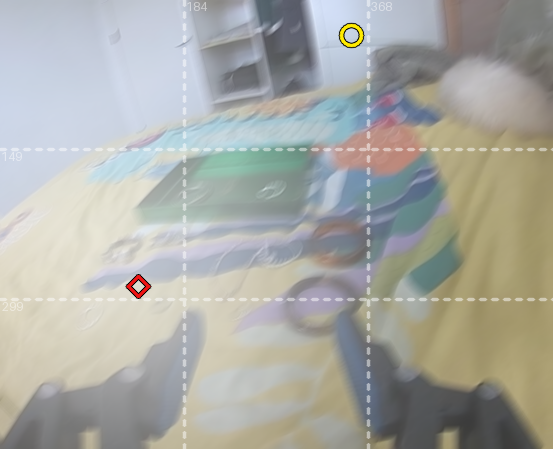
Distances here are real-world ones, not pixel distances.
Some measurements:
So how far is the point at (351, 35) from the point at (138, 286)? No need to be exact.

1584 mm

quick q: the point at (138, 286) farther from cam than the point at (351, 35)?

no

